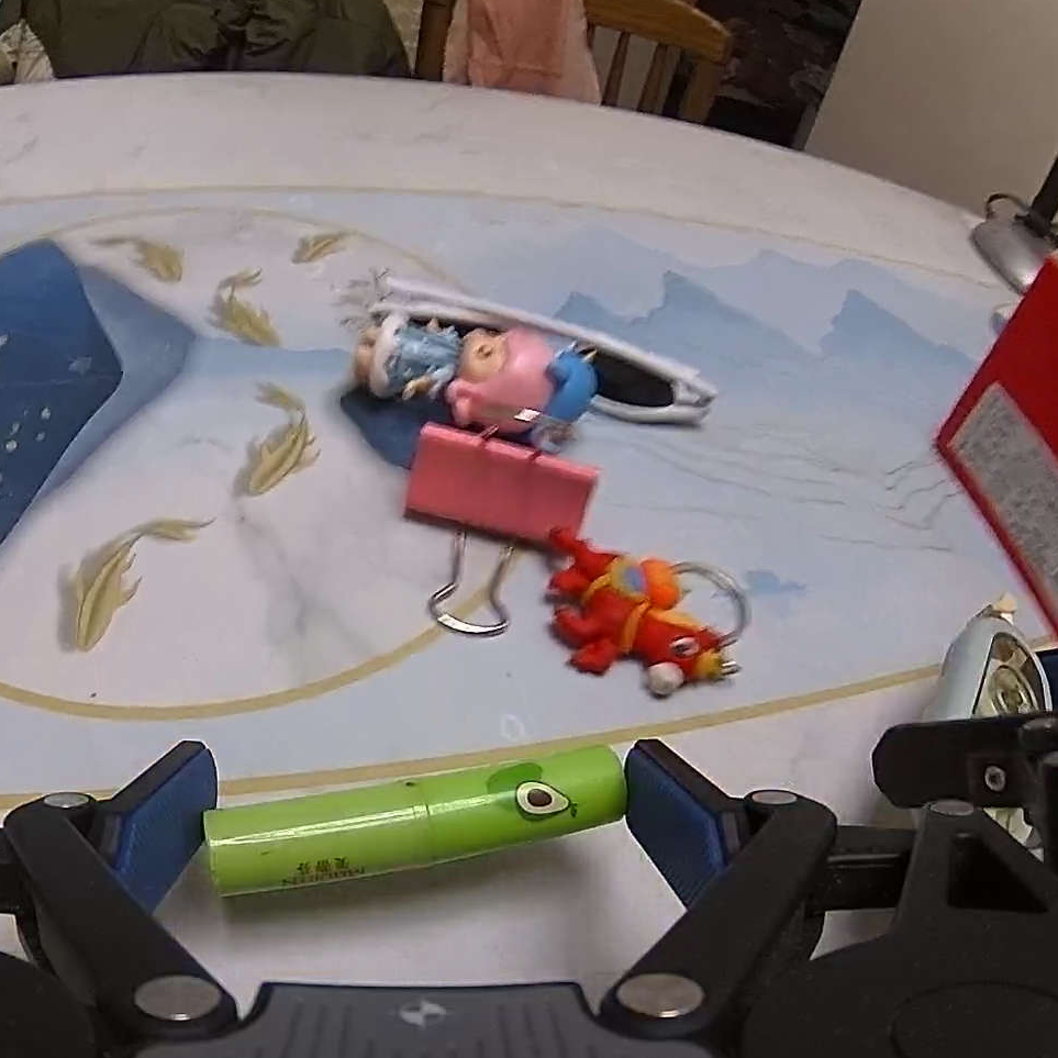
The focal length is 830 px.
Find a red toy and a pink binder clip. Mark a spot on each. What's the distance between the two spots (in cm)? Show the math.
Red toy: pixel (626, 597), depth ≈ 21.2 cm
Pink binder clip: pixel (486, 483), depth ≈ 22.4 cm
Offset in the image plane ≈ 4.7 cm
Depth offset = 22.4 - 21.2 = 1.2 cm
Distance = √(offset in the image plane² + depth offset²) = √(4.7² + 1.2²) = 4.9 cm
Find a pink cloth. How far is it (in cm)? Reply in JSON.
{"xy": [516, 32], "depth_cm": 91.8}
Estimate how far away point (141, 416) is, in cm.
24.7
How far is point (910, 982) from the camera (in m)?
0.05
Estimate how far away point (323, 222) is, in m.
0.34
